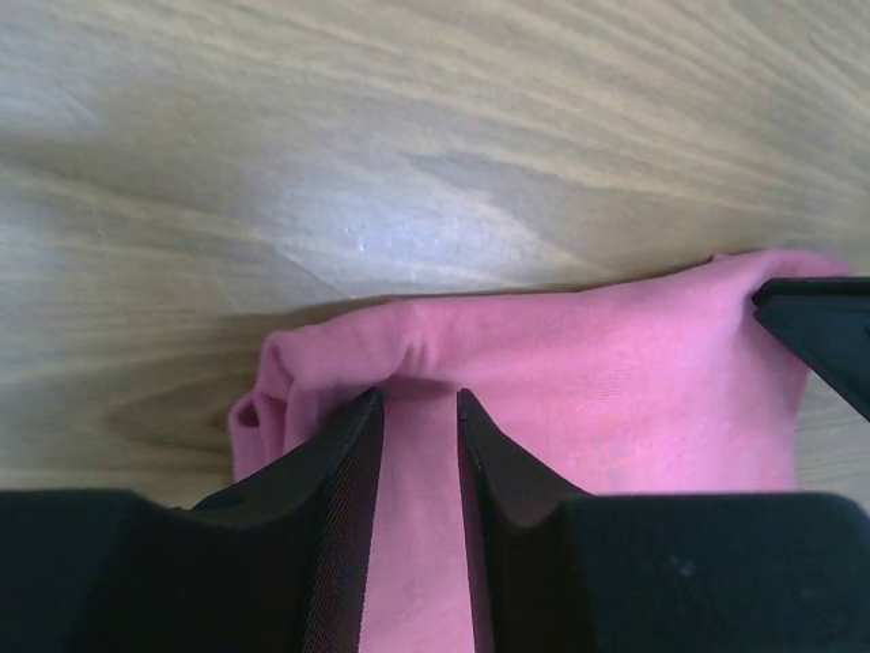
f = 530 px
**Report the distance the cloth at pixel (x=642, y=387) lies ahead of the fingertips along the gripper's heading. [metres] Just the number.**
0.031

**am I lined up on the cloth at pixel (x=642, y=387) to within 0.05 m**
No.

